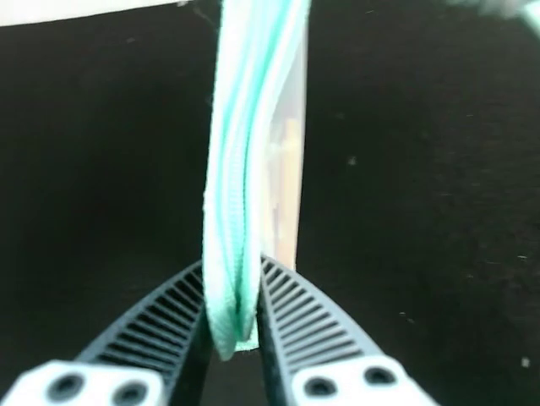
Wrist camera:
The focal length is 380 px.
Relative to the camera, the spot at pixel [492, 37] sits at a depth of 10.8 in.
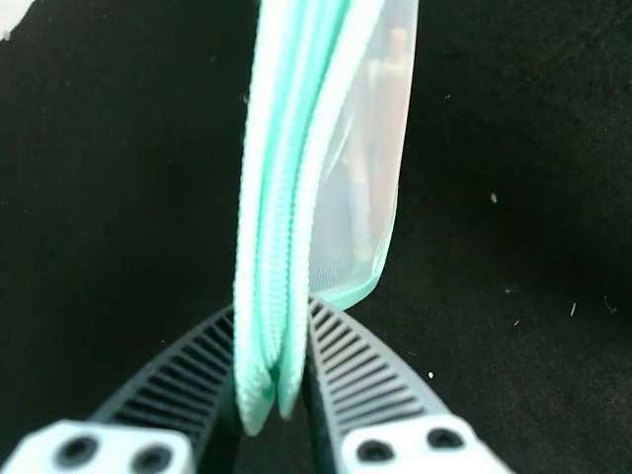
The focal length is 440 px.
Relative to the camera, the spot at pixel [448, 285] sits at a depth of 9.3 in.
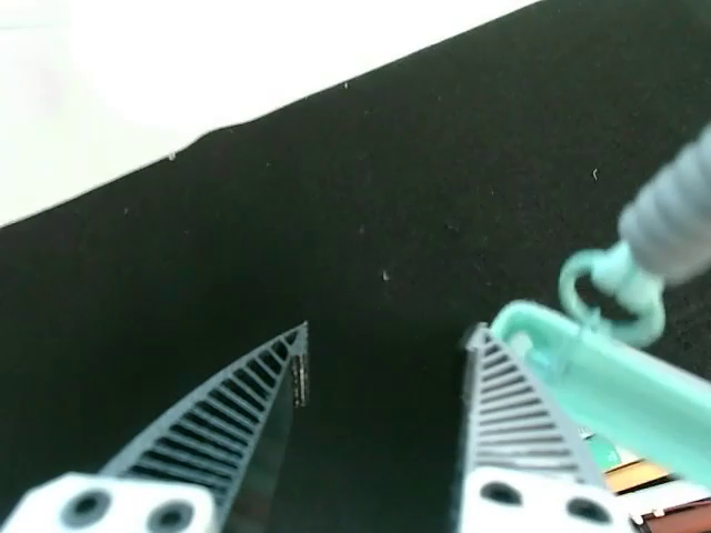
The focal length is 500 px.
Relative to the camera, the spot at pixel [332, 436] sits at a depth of 13.1 in.
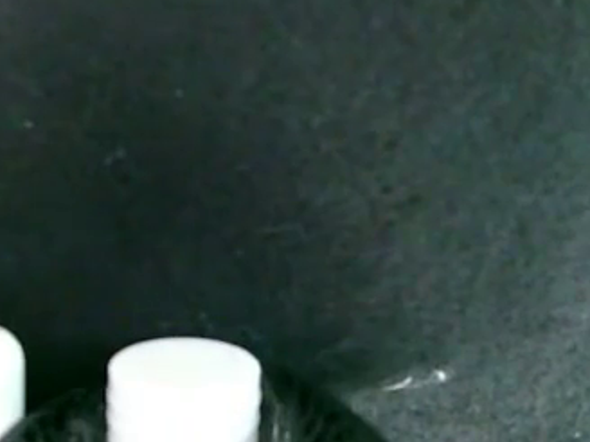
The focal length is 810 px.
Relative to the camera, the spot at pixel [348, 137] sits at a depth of 5.0 in.
